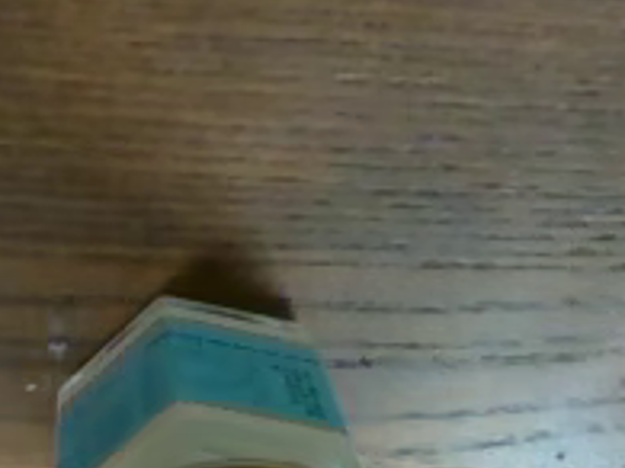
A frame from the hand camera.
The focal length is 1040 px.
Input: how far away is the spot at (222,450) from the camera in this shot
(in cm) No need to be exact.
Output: 12 cm.
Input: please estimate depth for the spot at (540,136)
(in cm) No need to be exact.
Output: 15 cm or so.
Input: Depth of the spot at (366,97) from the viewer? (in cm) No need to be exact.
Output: The spot at (366,97) sits about 15 cm away.
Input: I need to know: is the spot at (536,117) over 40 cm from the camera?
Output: No.
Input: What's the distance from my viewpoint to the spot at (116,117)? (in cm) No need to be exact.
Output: Roughly 14 cm.
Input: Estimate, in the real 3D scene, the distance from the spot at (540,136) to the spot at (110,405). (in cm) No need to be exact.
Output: Roughly 7 cm.
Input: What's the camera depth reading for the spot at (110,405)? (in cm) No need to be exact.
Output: Close to 13 cm.
